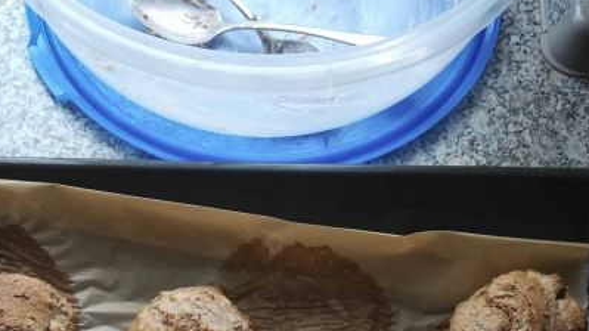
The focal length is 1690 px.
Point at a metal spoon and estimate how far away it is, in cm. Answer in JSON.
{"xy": [208, 19], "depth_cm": 104.7}
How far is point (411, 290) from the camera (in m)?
0.974
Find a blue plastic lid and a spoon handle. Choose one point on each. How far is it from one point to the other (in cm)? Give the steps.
Blue plastic lid: pixel (256, 149), depth: about 104.9 cm
Spoon handle: pixel (304, 31), depth: about 101.3 cm
Offset in the image plane: about 7.2 cm
Depth offset = 104.9 - 101.3 = 3.6 cm
Total distance = sqrt(offset in the image plane^2 + depth offset^2) = sqrt(7.2^2 + 3.6^2) = 8.0 cm
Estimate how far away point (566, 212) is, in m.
0.985
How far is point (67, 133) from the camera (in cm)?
105.6
